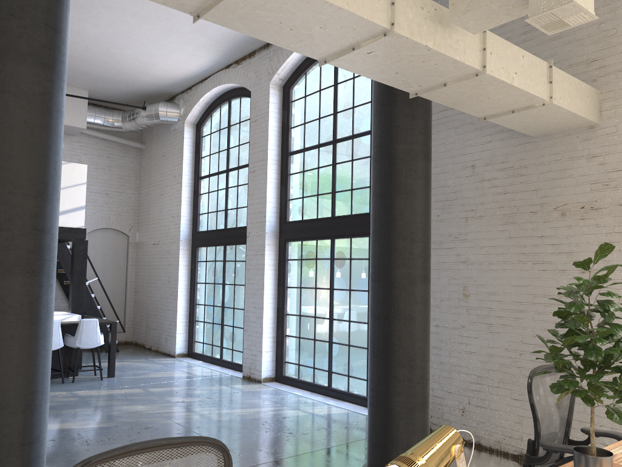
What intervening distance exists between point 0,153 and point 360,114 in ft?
17.9

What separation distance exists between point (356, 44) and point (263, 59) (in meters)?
6.04

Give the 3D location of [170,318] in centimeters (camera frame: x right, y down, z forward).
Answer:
(-285, 156, 1092)

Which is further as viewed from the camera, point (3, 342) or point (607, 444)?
point (607, 444)

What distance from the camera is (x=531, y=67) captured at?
391cm

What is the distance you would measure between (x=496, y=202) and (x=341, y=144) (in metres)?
2.91

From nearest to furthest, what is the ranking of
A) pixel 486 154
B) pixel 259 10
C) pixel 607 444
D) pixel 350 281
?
1. pixel 259 10
2. pixel 607 444
3. pixel 486 154
4. pixel 350 281

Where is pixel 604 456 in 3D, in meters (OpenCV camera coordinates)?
(1.32, 0.96, 2.43)

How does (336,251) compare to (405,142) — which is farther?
(336,251)

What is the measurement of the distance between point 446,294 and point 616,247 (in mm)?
1749

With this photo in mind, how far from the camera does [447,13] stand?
10.8 feet

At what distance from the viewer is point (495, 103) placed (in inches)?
162

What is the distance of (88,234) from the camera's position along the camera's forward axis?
39.3 feet

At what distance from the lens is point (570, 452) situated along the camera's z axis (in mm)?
3037

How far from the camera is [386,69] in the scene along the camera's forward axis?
11.5ft

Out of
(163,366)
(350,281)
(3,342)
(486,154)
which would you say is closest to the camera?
(3,342)

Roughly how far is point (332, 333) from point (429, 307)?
3.14 metres

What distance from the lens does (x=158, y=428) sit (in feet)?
18.8

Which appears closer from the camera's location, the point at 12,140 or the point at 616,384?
the point at 616,384

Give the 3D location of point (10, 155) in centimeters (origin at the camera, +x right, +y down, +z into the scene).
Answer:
(-145, -42, 260)

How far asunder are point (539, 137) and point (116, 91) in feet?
29.6

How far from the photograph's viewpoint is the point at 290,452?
5066mm

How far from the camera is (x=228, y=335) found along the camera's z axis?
9.76 meters
